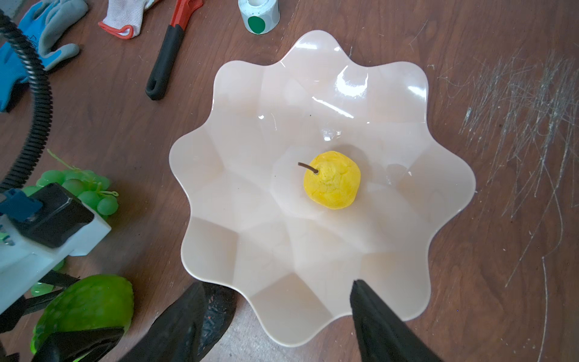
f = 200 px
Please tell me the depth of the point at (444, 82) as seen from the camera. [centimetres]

That's 23.7 centimetres.

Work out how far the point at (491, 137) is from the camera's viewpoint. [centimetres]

It's 21.7 centimetres away.

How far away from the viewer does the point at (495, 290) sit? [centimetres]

19.1 centimetres.

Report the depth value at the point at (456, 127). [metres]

Depth: 0.225 metres.

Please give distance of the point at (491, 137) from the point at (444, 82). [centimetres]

About 7.5 centimetres apart.

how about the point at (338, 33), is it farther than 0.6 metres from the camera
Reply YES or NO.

NO

